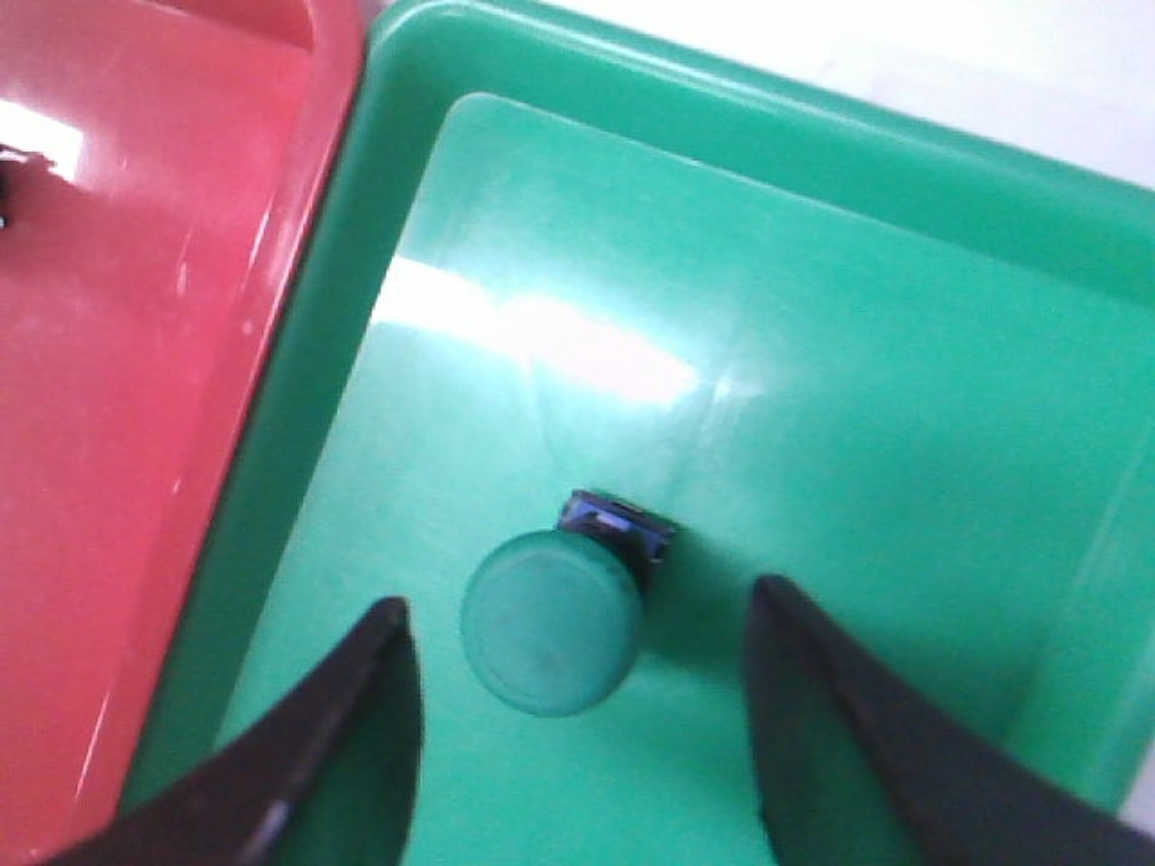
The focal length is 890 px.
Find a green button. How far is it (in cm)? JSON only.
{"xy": [551, 614], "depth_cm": 18.2}
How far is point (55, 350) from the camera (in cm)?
28.6
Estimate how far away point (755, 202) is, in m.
0.250
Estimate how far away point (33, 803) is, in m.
0.285
